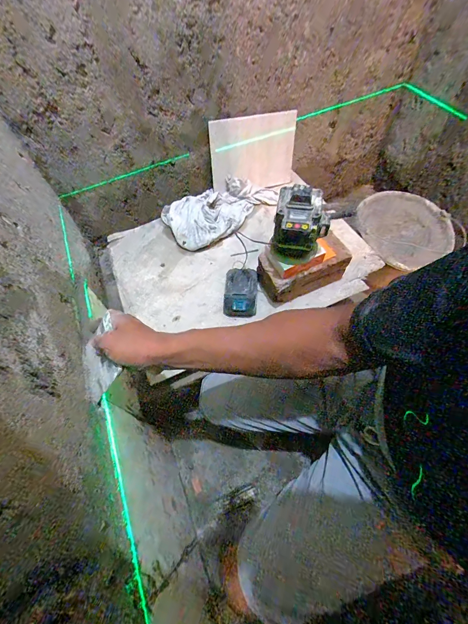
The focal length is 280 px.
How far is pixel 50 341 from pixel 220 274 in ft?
1.414

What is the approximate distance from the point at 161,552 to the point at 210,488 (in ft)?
1.041

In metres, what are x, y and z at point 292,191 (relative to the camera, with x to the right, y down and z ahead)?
(0.099, -0.207, 0.486)

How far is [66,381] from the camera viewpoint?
14.76 inches

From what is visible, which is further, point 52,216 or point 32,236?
point 52,216

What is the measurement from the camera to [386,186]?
1.155 meters

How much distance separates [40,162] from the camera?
2.034 ft

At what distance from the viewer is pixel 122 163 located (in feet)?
2.280

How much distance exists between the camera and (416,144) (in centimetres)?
97.7

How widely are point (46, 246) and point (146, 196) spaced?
36.9 centimetres

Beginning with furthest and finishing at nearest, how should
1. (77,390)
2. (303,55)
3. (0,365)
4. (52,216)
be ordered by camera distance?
(303,55) > (52,216) > (77,390) > (0,365)

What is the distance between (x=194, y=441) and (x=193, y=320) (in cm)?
36.5

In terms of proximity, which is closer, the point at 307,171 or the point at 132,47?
the point at 132,47

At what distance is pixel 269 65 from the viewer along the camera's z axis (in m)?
0.662

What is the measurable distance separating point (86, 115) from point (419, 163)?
1.078 meters

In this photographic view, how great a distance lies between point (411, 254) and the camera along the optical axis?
784mm

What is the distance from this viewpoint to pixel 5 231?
1.246ft

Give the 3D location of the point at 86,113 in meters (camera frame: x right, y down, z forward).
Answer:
(-0.306, -0.412, 0.584)

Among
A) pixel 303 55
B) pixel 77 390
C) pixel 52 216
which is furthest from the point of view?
pixel 303 55

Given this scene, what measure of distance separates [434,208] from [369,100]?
0.379 m

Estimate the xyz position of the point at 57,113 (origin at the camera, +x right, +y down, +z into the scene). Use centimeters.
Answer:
(-35.4, -39.9, 56.5)

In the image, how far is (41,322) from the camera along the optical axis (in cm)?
37.4

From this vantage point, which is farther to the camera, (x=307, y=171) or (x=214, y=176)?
(x=307, y=171)
